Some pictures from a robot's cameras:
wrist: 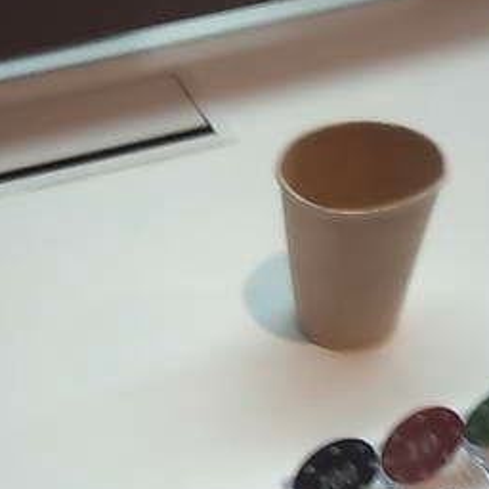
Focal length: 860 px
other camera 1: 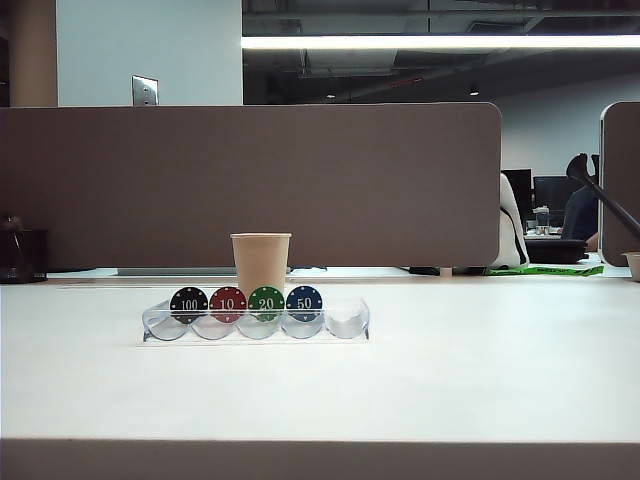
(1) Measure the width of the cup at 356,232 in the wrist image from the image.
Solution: about 6.4 centimetres
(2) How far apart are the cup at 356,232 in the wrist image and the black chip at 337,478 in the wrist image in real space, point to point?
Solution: about 10.4 centimetres
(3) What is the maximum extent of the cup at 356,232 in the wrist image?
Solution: about 10.9 centimetres
